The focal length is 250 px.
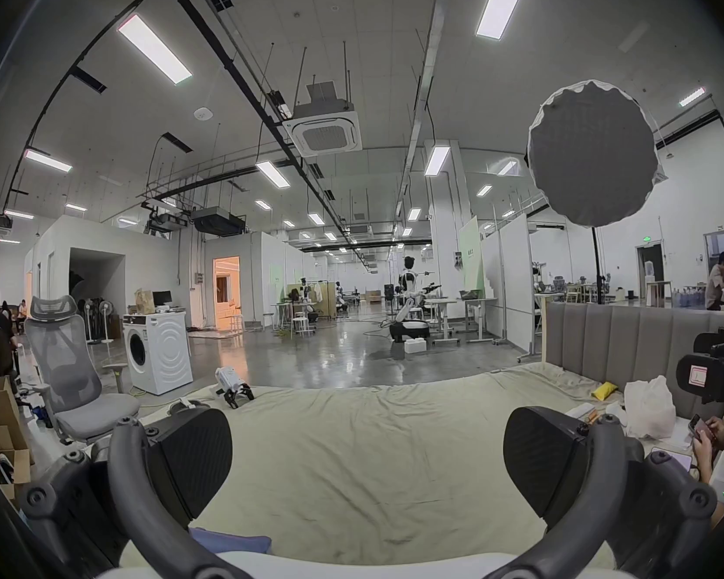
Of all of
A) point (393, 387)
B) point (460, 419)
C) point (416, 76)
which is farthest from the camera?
point (416, 76)

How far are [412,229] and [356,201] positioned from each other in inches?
85.87

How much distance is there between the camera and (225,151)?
5.50 meters

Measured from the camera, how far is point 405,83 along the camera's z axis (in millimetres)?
3910

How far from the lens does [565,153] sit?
0.84 metres

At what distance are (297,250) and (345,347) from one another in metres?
4.42

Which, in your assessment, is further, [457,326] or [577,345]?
[457,326]

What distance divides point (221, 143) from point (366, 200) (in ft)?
16.10

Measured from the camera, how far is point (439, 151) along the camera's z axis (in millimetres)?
3921

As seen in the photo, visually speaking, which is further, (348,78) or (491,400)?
(348,78)

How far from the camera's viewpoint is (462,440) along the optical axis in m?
0.65

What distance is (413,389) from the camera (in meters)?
1.13

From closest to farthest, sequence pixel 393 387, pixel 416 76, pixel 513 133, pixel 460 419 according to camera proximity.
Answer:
pixel 460 419 → pixel 393 387 → pixel 416 76 → pixel 513 133

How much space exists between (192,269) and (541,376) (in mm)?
8251

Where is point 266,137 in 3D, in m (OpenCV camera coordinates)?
(-2.365, -3.744, 5.069)

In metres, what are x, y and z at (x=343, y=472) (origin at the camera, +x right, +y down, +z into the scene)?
(-0.053, 0.502, 0.558)

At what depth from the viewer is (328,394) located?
3.723 ft

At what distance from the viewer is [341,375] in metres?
2.91

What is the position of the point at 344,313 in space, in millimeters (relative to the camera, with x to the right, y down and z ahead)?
(-539, 722, 7395)

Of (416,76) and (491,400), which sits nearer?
(491,400)

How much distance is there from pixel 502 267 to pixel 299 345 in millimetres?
3941

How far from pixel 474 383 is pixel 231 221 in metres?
7.33

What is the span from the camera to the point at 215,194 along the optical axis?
6.45 meters
